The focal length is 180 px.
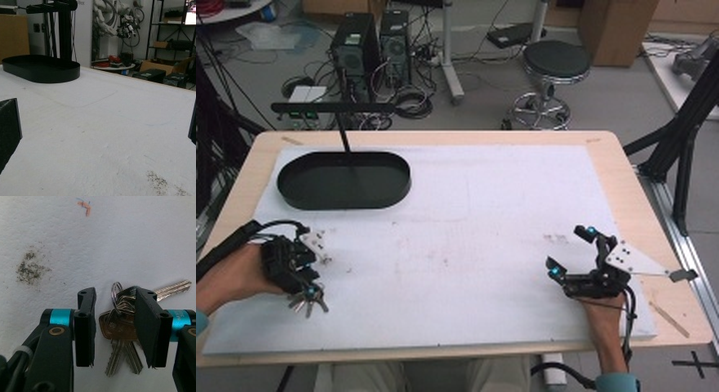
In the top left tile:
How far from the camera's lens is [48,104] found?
30.7 cm

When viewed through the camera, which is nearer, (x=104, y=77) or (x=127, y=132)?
(x=127, y=132)

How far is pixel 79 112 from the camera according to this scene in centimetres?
27.8

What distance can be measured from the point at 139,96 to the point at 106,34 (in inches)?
92.62

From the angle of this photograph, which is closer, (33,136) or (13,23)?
(33,136)

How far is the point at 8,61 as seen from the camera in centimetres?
59.2

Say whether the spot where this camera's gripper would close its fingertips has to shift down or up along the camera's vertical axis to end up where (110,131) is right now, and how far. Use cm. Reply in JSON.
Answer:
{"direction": "down", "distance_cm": 3.5}

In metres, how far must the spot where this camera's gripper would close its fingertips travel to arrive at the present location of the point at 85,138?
0.111

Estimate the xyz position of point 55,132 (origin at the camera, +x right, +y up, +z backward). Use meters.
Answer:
(-0.056, -0.045, -0.227)

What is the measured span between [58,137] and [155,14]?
283.3cm

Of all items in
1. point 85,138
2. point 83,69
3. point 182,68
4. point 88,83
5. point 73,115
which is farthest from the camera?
point 182,68

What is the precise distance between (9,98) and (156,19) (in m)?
2.743

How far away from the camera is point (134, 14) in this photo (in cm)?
264.6

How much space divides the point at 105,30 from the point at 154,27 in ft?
2.510

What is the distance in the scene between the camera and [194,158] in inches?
7.25

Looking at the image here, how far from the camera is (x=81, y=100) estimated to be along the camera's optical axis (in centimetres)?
32.8

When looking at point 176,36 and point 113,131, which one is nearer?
point 113,131

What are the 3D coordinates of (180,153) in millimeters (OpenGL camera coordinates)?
(86, -58, -192)

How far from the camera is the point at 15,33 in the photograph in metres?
1.179

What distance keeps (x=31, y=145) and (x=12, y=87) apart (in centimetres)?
24.3

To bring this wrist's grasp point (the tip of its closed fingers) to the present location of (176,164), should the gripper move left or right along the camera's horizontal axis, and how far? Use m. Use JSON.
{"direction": "right", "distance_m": 0.075}

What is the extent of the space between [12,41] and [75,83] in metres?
0.986

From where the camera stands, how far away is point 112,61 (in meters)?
2.448

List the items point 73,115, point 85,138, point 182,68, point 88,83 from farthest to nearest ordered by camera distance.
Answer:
point 182,68
point 88,83
point 73,115
point 85,138

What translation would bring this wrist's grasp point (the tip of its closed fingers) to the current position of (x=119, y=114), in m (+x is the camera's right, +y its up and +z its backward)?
(0.032, -0.017, -0.160)

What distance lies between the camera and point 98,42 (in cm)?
259.8

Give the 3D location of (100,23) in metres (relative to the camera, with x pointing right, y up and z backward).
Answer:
(0.024, 1.008, -2.423)
